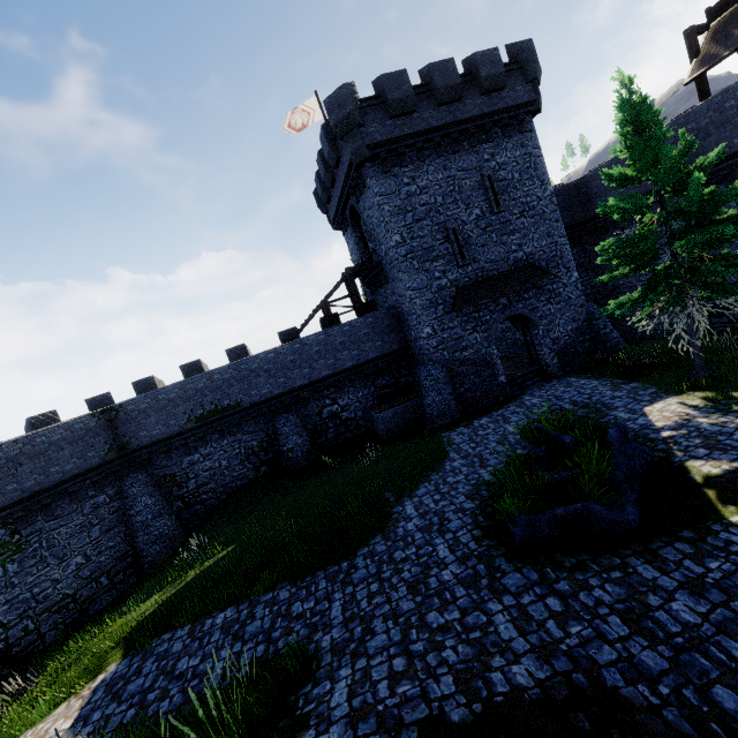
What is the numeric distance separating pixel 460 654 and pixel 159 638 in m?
8.54

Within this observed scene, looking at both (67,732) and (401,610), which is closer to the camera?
(401,610)

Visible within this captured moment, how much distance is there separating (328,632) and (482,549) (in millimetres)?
3741

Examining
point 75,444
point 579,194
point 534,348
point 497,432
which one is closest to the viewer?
point 497,432

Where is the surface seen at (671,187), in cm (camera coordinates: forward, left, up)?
(1180, -968, 581)

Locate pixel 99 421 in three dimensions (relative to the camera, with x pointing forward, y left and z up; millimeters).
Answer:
(18875, 13773, -2684)

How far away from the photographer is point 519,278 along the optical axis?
19750 mm

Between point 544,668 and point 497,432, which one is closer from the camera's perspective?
point 544,668

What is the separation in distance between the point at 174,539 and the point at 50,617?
17.5ft

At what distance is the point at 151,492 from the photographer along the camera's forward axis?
1950 cm

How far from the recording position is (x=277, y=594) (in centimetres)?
977

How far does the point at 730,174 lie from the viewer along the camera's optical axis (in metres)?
16.3

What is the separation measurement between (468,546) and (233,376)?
1576cm

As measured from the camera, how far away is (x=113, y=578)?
60.0 feet

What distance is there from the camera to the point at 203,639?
9.09 meters

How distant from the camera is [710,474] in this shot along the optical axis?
8453mm

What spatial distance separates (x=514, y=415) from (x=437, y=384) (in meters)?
4.10

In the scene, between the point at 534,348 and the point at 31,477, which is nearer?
the point at 31,477

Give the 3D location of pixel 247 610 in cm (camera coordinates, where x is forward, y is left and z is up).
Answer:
(956, 315, -626)

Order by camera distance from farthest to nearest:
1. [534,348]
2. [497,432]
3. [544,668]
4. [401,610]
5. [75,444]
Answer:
[534,348] → [75,444] → [497,432] → [401,610] → [544,668]

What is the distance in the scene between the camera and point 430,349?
63.8ft

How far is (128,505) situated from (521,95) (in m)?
29.5

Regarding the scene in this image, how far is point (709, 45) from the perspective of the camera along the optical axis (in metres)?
16.0
